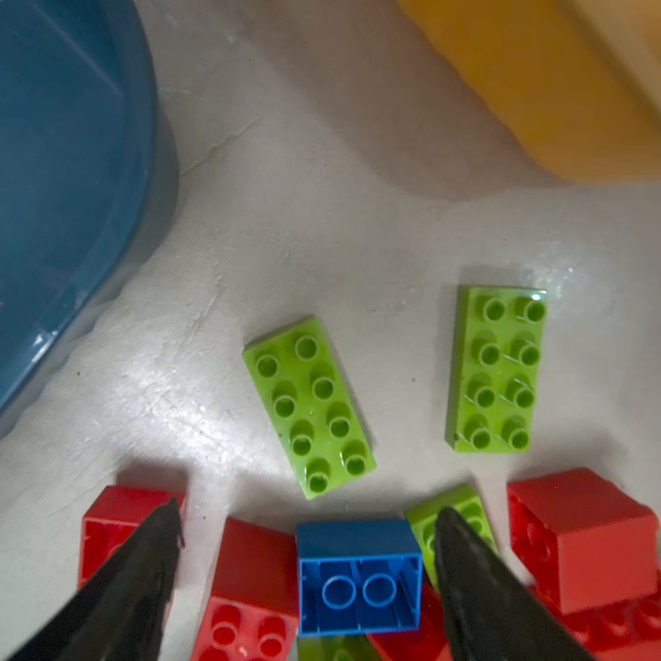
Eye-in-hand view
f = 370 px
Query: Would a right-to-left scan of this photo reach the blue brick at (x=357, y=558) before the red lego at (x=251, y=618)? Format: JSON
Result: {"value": "yes"}
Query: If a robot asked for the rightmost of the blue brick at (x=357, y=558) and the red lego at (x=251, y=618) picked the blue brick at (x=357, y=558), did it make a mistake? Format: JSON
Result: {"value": "no"}
